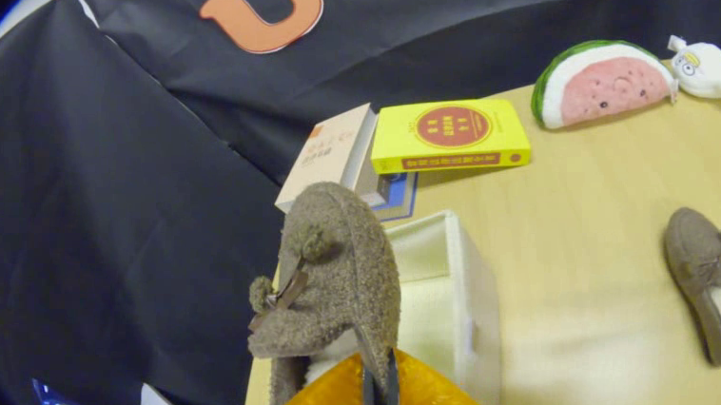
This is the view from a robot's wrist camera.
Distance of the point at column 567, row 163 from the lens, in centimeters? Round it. I'd say 41 cm.
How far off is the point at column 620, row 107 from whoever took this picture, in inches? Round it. It's roughly 14 in from the lens.
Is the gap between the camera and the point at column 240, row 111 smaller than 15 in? no
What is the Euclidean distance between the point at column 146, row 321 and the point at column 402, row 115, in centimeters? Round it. My estimate is 97 cm.
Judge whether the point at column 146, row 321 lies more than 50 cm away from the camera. yes
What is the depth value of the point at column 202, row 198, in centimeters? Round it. Somewhere near 90 cm.
